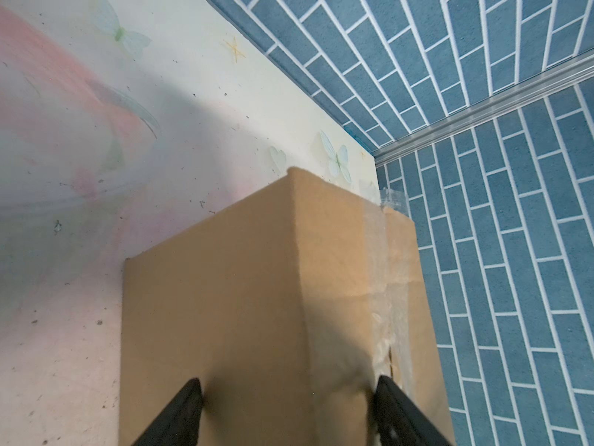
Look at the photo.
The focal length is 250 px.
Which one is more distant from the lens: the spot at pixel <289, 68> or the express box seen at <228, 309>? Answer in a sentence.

Of the spot at pixel <289, 68> and the express box seen at <228, 309>, the one farther from the camera is the spot at pixel <289, 68>.

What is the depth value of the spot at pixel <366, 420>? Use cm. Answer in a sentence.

The spot at pixel <366, 420> has a depth from the camera of 7.9 cm.

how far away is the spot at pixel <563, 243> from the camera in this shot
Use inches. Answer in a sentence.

From where the picture was taken, the spot at pixel <563, 243> is about 19.4 in away.

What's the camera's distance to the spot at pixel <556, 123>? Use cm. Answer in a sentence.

The spot at pixel <556, 123> is at a depth of 53.7 cm.

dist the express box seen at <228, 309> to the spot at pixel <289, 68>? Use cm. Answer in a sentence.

Going straight from the express box seen at <228, 309> to the spot at pixel <289, 68> covers 47.1 cm.

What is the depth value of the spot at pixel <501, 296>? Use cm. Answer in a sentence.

From the lens, the spot at pixel <501, 296> is about 53.2 cm away.

